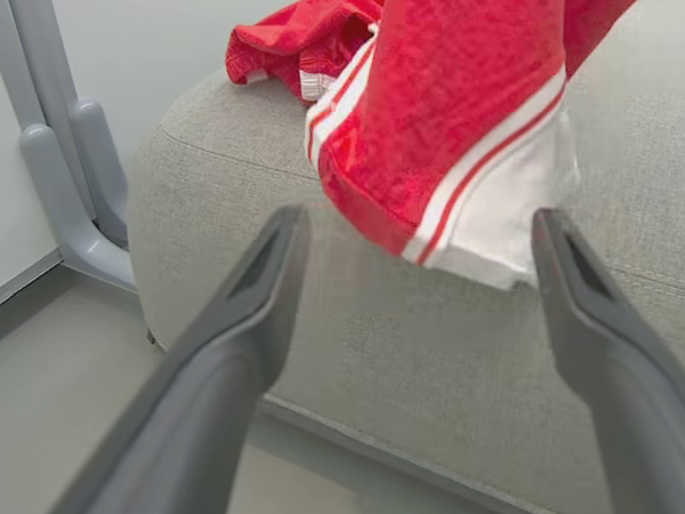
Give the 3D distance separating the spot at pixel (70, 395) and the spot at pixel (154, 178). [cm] 32.0 cm
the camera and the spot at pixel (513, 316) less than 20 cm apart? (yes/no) no
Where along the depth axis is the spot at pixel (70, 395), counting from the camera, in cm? 64.3 cm
